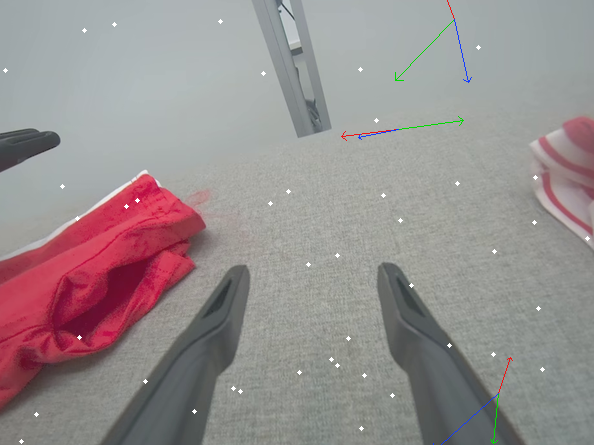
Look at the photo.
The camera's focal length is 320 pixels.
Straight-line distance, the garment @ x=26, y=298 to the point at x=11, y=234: 305 millimetres.
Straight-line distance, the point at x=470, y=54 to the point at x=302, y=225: 532 millimetres.
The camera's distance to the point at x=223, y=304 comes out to 87 millimetres.
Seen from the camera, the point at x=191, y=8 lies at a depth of 527 millimetres.
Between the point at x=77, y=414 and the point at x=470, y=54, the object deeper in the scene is the point at x=470, y=54.
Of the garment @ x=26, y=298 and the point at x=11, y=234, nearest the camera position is the garment @ x=26, y=298.
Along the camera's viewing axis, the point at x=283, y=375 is 123 millimetres out.
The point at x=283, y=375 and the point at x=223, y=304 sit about 55 millimetres from each other.
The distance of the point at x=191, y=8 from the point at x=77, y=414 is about 578 millimetres.
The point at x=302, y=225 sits 197 millimetres from the camera.
